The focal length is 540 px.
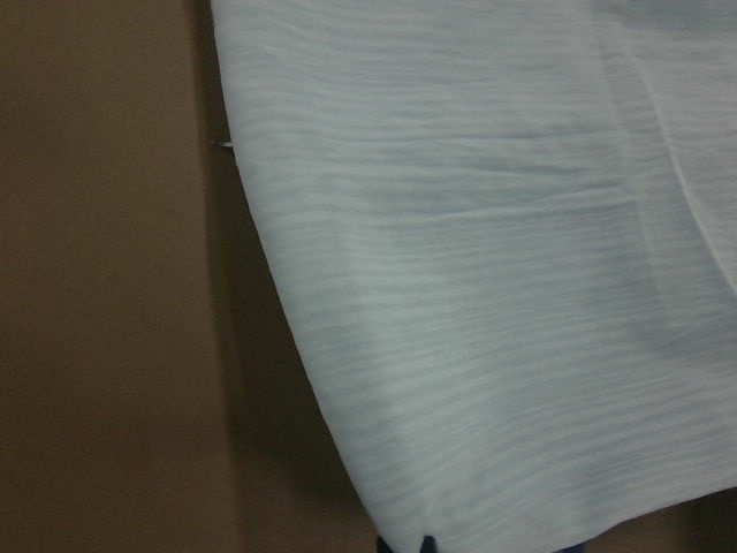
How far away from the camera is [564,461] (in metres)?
0.208

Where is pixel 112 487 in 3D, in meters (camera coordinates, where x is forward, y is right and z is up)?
(0.166, -0.080, -0.065)

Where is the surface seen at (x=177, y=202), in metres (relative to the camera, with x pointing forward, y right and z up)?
(0.184, -0.066, 0.027)

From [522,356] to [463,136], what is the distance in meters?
0.091

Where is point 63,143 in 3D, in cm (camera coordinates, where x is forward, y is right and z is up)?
(17.6, -10.1, 4.5)

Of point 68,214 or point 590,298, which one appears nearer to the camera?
point 68,214

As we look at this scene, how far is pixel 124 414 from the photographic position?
0.170 m

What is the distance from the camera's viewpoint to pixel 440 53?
220 millimetres

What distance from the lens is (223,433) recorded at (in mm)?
177

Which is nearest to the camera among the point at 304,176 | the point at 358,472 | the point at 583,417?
the point at 358,472

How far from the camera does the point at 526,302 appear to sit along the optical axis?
8.50 inches

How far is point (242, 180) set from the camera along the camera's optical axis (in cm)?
18.2

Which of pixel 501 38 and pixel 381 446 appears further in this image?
pixel 501 38

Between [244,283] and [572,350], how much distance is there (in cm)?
13.4

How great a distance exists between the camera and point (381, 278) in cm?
19.2

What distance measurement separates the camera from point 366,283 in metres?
0.187

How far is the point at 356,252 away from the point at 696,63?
0.680 ft

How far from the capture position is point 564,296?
0.222 m

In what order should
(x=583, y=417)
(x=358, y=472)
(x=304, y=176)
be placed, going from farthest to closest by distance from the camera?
1. (x=583, y=417)
2. (x=304, y=176)
3. (x=358, y=472)

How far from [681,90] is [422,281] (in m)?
0.171

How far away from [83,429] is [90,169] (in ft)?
0.274

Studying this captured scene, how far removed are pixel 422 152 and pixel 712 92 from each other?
16.5 centimetres

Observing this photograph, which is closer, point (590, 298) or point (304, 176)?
point (304, 176)
